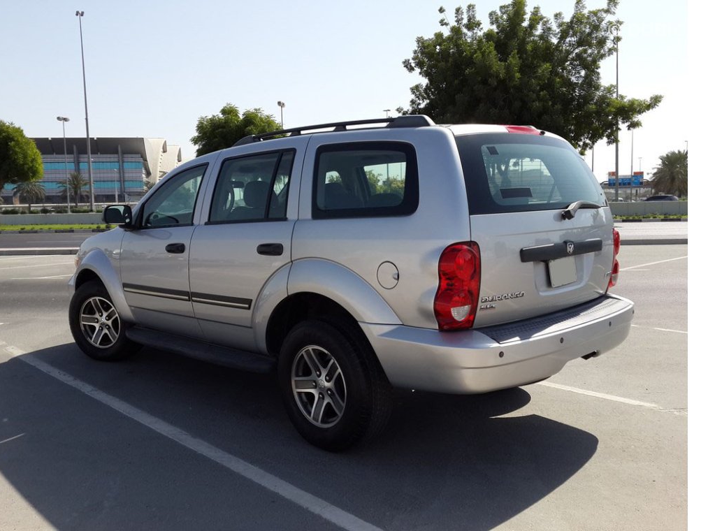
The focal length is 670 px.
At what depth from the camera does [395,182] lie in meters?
3.77

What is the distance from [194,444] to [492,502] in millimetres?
1817

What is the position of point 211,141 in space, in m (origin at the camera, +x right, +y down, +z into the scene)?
(-8.62, -7.50, 40.15)

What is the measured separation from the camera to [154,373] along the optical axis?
565 cm

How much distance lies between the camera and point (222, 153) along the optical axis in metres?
4.95

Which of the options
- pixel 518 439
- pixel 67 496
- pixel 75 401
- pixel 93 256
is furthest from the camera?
pixel 93 256

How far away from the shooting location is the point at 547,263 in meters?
3.81

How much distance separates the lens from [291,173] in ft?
14.1

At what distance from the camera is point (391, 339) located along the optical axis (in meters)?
3.53

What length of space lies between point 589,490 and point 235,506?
1766mm

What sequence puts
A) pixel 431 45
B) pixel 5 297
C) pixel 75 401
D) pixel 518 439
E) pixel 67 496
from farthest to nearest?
pixel 431 45 > pixel 5 297 > pixel 75 401 > pixel 518 439 > pixel 67 496

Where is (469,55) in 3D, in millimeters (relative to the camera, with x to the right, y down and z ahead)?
(4199, -7654, 24419)

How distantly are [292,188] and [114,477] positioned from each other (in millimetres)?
1985

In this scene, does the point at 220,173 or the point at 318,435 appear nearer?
the point at 318,435

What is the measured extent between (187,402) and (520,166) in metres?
2.86

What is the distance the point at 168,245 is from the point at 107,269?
0.99m

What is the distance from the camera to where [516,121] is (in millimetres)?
24805

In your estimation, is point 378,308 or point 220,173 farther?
point 220,173

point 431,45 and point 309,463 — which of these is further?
point 431,45

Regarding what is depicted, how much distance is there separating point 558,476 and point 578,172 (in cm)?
190

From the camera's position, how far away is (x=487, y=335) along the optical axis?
3.45 meters

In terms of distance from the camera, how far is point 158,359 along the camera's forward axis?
6.11 metres

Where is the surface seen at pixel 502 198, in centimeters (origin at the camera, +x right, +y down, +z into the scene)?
(81, -37, 365)
